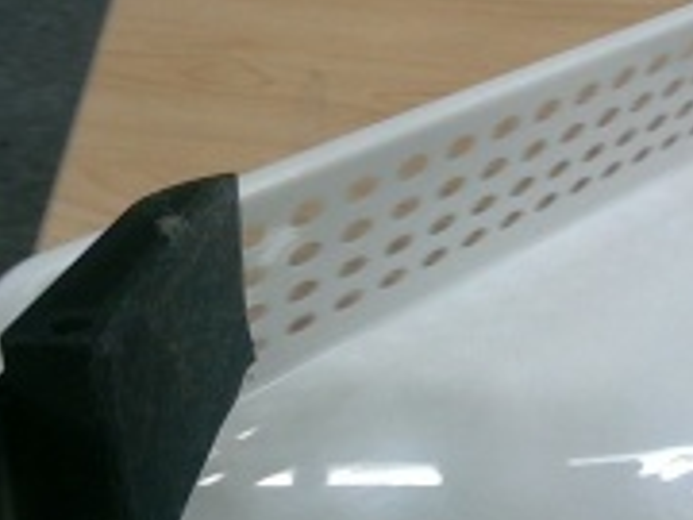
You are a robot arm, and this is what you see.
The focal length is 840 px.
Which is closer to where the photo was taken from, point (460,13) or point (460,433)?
point (460,433)
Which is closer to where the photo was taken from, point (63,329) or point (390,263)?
point (63,329)
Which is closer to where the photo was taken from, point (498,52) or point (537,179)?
point (537,179)
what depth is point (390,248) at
roughly 232 millimetres
